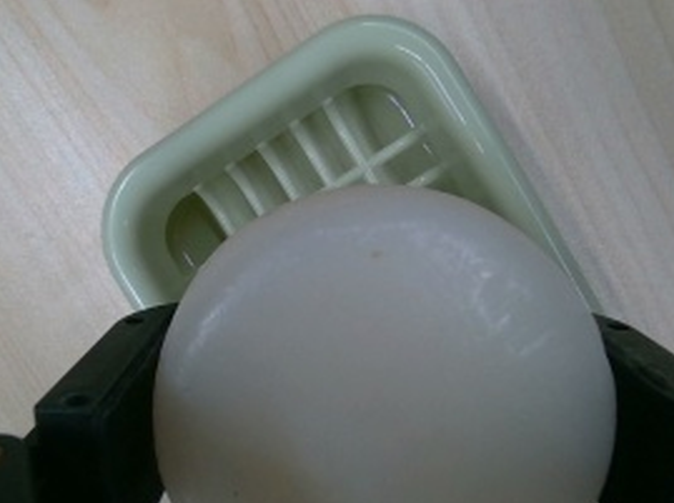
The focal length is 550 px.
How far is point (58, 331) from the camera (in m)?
0.155
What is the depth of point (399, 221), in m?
0.072
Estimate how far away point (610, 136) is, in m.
0.136
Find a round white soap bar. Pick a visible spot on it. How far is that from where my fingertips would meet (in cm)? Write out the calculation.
Where the fingertips would meet: pixel (355, 329), depth ≈ 11.2 cm
Round white soap bar: pixel (384, 396), depth ≈ 7.2 cm
Ahead = object depth − fingertip depth = 7.2 − 11.2 = -4.0 cm
Right of the fingertips ≈ 0.1 cm
Down from the fingertips ≈ 0.7 cm
Distance = √(ahead² + right² + down²) = √((-4.0)² + 0.1² + 0.7²) = 4.1 cm
